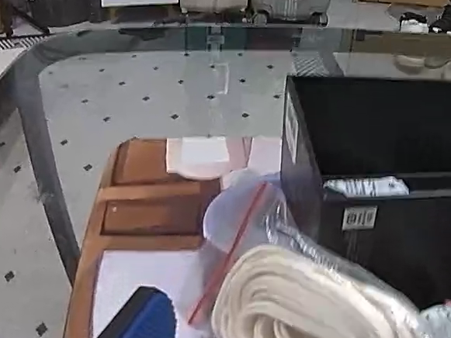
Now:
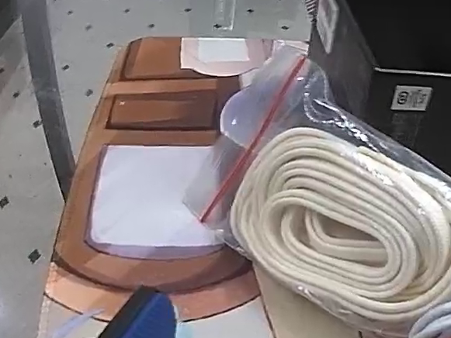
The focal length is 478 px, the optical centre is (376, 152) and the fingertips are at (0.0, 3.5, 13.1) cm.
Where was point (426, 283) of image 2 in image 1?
out of view
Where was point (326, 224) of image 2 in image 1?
[290, 331]
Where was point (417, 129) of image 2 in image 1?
[368, 243]
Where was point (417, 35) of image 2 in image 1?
[376, 140]
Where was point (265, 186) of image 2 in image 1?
[238, 297]
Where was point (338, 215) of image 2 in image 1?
[299, 325]
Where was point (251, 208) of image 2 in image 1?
[228, 316]
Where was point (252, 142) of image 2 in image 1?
[230, 249]
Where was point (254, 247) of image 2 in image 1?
out of view
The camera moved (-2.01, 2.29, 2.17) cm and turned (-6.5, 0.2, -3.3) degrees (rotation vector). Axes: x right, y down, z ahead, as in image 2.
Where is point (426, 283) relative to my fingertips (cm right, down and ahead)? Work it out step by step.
Match in image 1: out of view, so can't triangulate
Depth ~ 14.2 cm
Right of the camera = (x - centre x) * depth / focal length = (426 - 376) * 14.2 / 478 = 1.5 cm
Down from the camera = (y - centre y) * depth / focal length = (283 - 152) * 14.2 / 478 = 3.9 cm
Offset = (right, down, depth) - fingertips = (1.5, 3.9, 14.2) - (0.0, 3.5, 13.1) = (1.5, 0.4, 1.1) cm
Would closing now pinch that exact spot? maybe
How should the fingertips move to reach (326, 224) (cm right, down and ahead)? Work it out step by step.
Match in image 1: (290, 331)
Lens distortion: too large to triangulate
Depth ~ 15.9 cm
Right of the camera = (x - centre x) * depth / focal length = (326 - 376) * 15.9 / 478 = -1.7 cm
Down from the camera = (y - centre y) * depth / focal length = (224 - 152) * 15.9 / 478 = 2.4 cm
Offset = (right, down, depth) - fingertips = (-1.7, 2.4, 15.9) - (0.0, 3.5, 13.1) = (-1.7, -1.1, 2.8) cm
Would closing now pinch that exact spot? no
